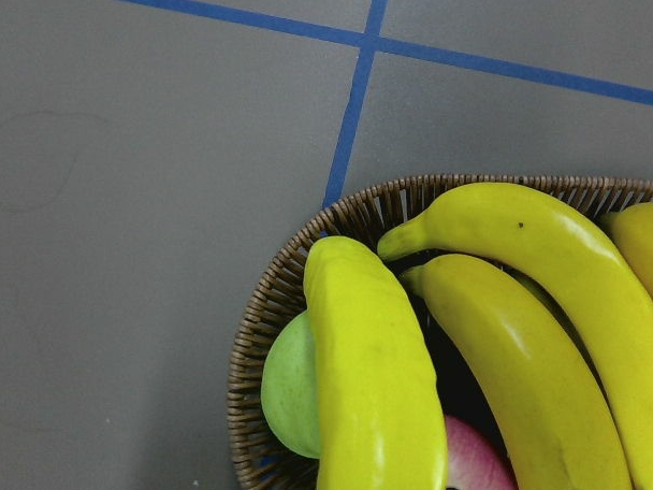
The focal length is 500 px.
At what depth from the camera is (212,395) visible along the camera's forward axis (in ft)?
0.974

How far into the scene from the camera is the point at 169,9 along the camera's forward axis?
33.8cm

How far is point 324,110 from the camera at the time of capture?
1.060ft

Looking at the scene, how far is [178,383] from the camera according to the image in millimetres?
299

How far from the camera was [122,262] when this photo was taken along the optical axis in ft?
1.021

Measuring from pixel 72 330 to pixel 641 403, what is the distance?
0.976 ft

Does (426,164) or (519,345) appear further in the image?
(426,164)

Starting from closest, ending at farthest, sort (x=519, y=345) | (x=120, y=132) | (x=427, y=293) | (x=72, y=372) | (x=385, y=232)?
(x=519, y=345)
(x=427, y=293)
(x=385, y=232)
(x=72, y=372)
(x=120, y=132)

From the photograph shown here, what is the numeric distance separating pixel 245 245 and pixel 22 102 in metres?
0.181

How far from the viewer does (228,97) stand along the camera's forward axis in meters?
0.326

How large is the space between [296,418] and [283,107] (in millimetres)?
200

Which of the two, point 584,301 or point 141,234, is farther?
point 141,234

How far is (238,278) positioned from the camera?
307mm

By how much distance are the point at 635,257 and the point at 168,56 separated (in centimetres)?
29.7

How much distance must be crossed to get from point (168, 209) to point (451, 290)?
192 mm

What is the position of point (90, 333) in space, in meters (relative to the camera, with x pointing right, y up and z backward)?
(-0.145, -0.055, -0.305)

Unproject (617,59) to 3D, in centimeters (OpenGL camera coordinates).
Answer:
(19.0, 12.1, -32.2)

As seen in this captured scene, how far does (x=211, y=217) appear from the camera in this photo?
31.4 centimetres

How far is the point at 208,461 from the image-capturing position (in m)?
0.291

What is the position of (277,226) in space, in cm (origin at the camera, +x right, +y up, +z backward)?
(-3.1, 1.2, -31.2)

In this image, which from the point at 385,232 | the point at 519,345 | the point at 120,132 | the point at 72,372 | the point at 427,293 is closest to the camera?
the point at 519,345

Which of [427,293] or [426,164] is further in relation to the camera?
[426,164]

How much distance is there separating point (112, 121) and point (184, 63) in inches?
2.40
